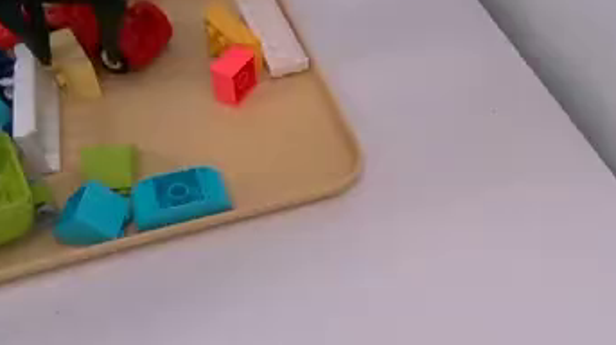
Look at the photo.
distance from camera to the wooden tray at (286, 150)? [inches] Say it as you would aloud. Twenty inches
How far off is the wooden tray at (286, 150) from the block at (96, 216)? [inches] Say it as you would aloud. Six inches
